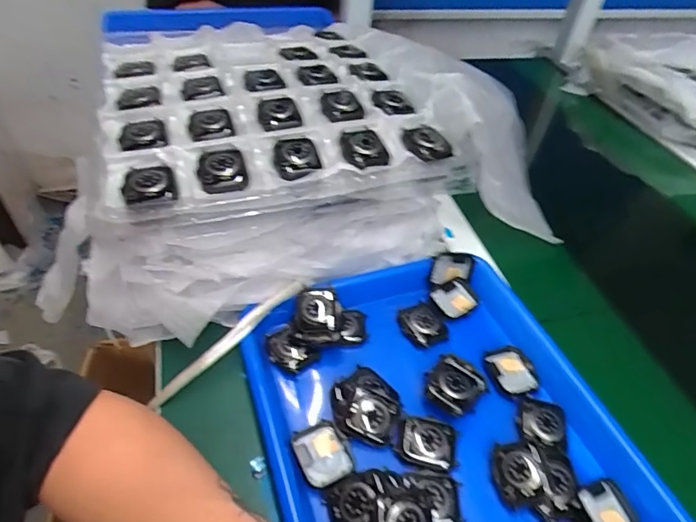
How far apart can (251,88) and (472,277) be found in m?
0.28

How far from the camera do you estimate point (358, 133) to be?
1.324ft

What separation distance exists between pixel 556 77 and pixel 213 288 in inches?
31.56

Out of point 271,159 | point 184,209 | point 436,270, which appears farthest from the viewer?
point 436,270

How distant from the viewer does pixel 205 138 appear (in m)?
0.39

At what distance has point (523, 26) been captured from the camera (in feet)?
5.08

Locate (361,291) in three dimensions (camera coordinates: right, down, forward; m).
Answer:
(0.012, 0.029, 0.441)

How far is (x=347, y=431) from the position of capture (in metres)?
0.35

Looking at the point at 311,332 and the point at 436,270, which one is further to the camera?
the point at 436,270

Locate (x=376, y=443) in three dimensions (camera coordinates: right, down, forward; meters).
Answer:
(0.021, 0.136, 0.345)

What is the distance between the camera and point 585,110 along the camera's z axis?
2.815 ft

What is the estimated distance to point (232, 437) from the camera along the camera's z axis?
0.38 m

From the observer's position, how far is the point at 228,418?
1.258ft

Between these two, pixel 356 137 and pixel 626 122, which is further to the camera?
pixel 626 122

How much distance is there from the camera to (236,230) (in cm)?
35.5

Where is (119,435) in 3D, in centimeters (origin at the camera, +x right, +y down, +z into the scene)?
(-14.4, 11.0, 29.3)

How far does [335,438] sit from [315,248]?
158 mm

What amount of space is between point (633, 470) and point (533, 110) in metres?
0.77

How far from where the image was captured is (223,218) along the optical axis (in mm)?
343

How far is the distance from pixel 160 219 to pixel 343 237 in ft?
0.50

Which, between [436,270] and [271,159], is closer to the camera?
[271,159]

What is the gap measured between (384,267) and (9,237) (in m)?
1.26

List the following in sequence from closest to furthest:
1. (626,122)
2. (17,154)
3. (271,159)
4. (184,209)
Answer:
(184,209) < (271,159) < (626,122) < (17,154)
